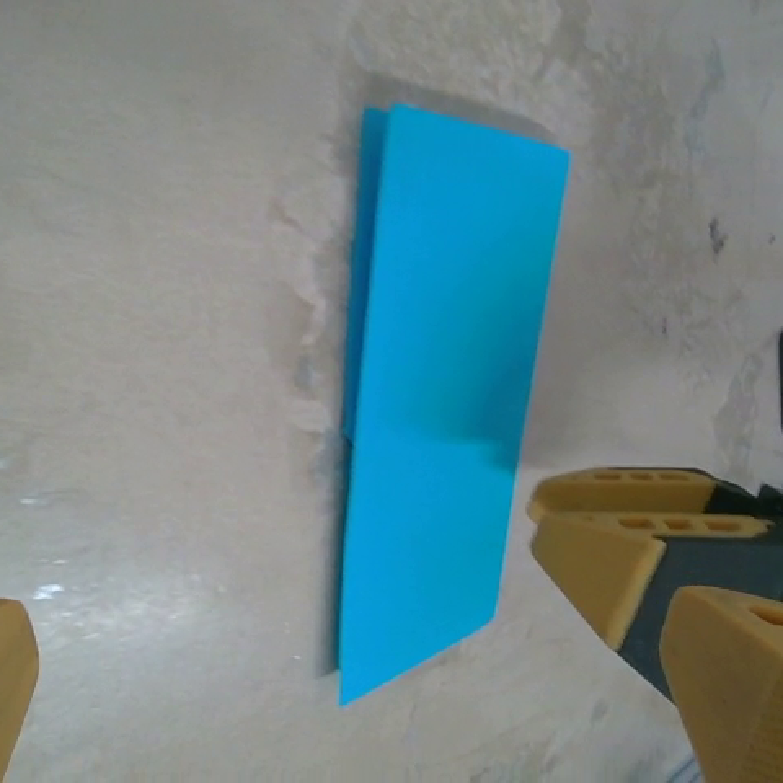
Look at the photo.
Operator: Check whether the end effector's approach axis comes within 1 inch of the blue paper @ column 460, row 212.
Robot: no
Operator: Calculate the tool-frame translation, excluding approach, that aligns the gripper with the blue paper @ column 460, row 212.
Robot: right 0.039 metres; up 0.032 metres
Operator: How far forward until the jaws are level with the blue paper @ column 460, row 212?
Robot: 0.144 metres
